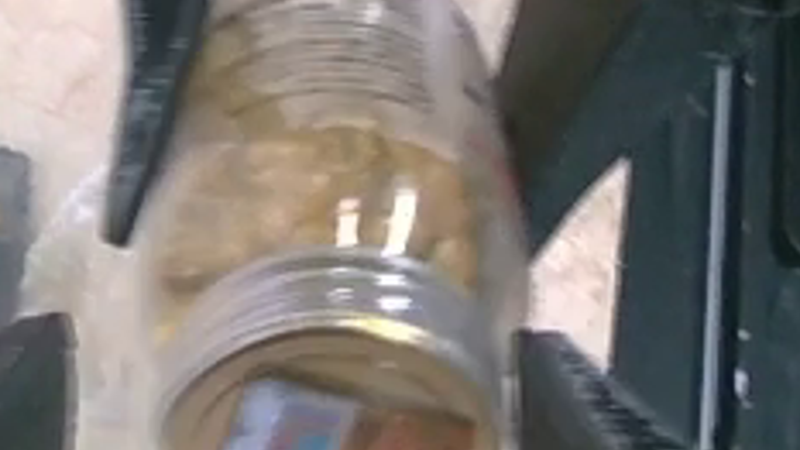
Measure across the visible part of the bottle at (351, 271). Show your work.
Real size ≈ 4.8 cm
Edges: (140, 284), (524, 262)
Apparent size = √((524 − 140)² + (284 − 262)²) = 385 px
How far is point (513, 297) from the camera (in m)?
0.16
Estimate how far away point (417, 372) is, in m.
0.14
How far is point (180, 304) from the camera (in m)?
0.15
